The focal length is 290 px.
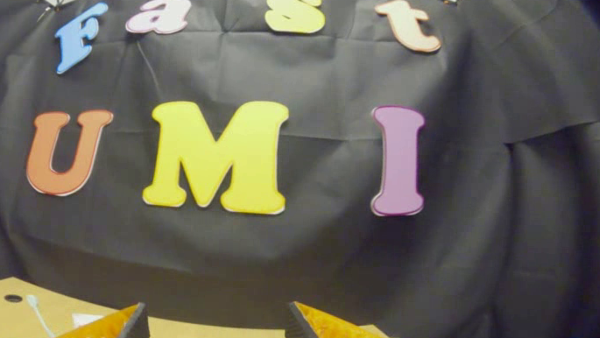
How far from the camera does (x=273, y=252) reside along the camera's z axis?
0.643 m

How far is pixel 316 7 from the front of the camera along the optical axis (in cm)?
83.9

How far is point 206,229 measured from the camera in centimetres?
64.0

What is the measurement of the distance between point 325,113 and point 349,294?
0.538 meters

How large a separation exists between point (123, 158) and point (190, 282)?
427 mm

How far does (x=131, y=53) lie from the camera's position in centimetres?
75.3

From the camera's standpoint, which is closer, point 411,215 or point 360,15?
point 411,215

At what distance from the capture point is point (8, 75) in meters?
0.626

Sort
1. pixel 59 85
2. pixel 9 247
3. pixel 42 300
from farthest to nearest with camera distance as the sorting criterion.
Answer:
pixel 59 85
pixel 9 247
pixel 42 300

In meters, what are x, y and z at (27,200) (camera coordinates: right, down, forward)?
(-0.836, 0.102, 0.562)

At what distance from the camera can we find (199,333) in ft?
1.790

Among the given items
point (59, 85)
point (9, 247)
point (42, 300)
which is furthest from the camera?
point (59, 85)

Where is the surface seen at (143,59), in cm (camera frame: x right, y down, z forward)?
(-48.1, -42.3, 74.7)

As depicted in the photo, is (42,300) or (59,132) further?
(59,132)

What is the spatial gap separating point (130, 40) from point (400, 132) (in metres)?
0.934

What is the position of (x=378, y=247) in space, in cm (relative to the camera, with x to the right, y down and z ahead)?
(21.1, 21.8, 67.6)

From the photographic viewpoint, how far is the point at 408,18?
2.672 ft

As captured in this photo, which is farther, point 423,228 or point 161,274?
point 423,228

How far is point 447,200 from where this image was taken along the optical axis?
702mm

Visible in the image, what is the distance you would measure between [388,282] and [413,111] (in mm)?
518

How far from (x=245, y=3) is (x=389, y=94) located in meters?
0.600

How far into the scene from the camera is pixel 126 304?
56.4 cm

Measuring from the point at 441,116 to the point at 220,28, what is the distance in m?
0.753
